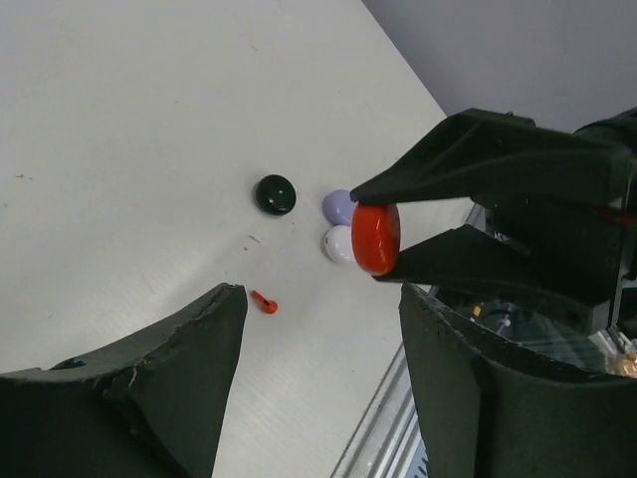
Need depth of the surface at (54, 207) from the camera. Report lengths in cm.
33.3
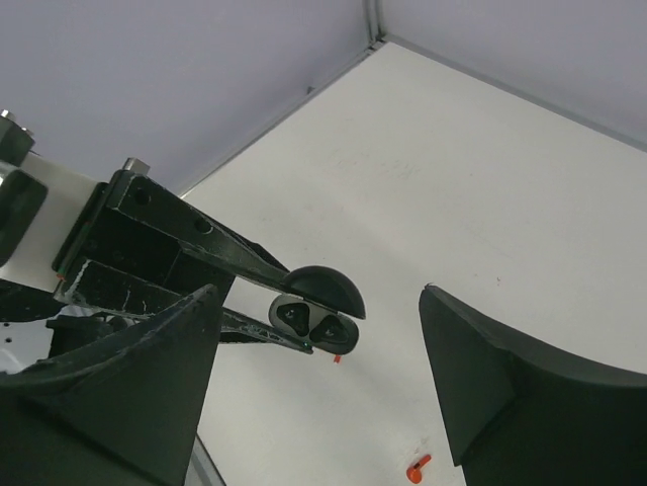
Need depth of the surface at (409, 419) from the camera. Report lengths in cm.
44.4
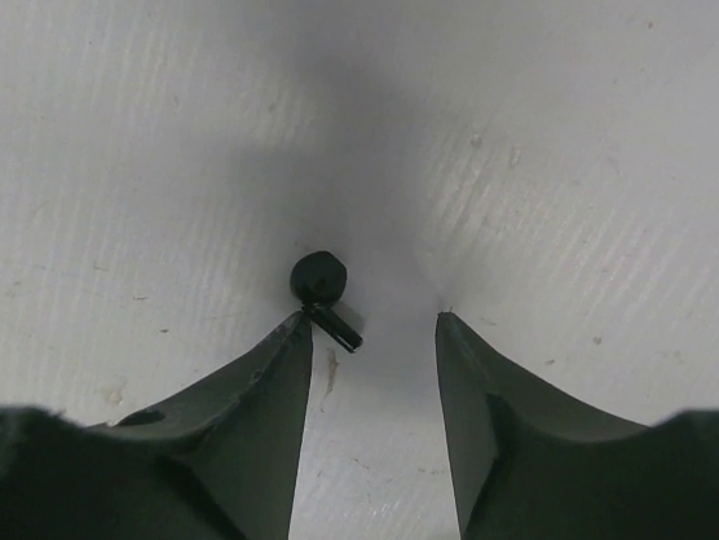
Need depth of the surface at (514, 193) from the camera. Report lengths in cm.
14.2
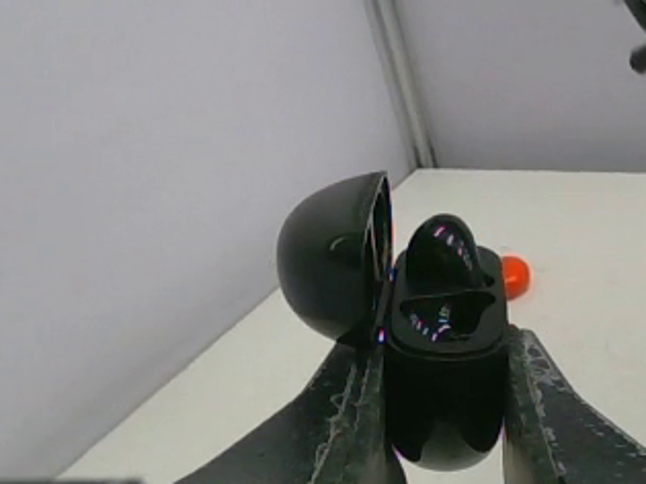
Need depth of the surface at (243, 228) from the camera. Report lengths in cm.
80.9
